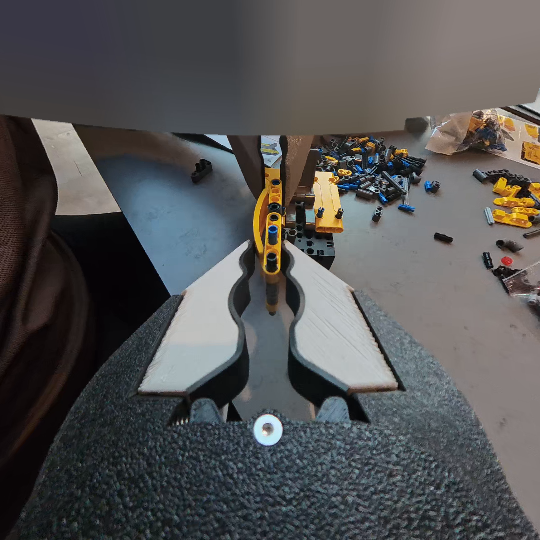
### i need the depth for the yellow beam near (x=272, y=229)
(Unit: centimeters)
Approximately 12.8 cm.

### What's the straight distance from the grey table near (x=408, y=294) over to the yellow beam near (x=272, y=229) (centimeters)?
Around 14.9 cm.

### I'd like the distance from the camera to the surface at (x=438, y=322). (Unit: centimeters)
20.0 cm or so.

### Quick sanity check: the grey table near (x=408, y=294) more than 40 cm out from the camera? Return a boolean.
false

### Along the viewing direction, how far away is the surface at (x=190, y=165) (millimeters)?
About 292 mm.

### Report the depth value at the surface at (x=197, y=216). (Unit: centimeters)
Its depth is about 24.9 cm.

